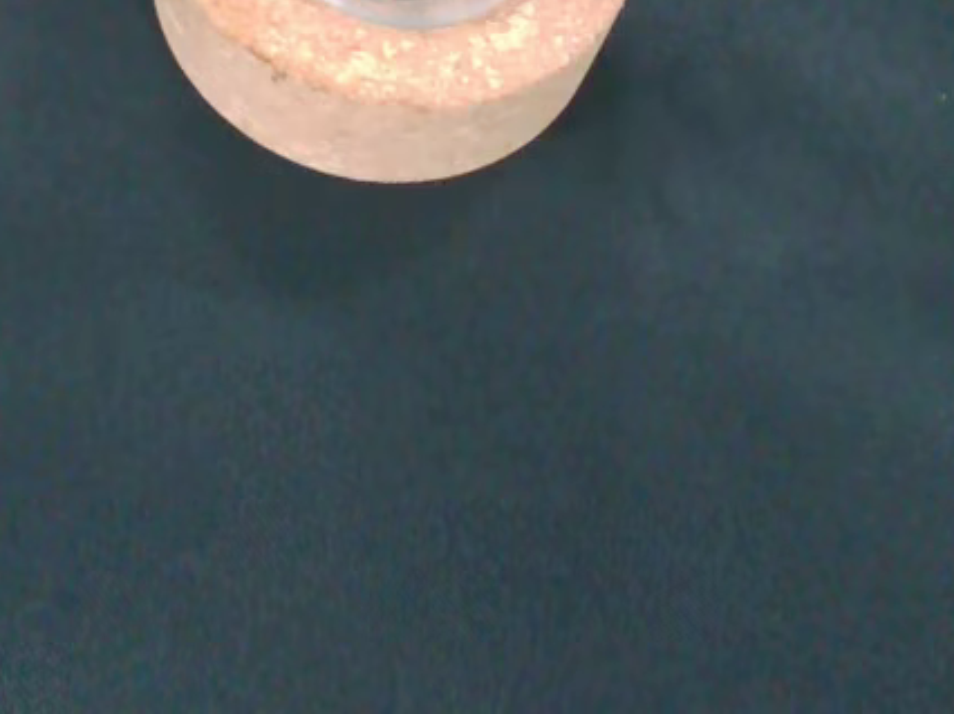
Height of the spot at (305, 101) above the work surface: 0.02 m
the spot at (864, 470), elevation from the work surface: 0.00 m
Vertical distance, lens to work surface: 0.21 m
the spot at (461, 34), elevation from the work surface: 0.03 m
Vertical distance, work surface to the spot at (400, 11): 0.03 m
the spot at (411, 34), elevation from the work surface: 0.03 m
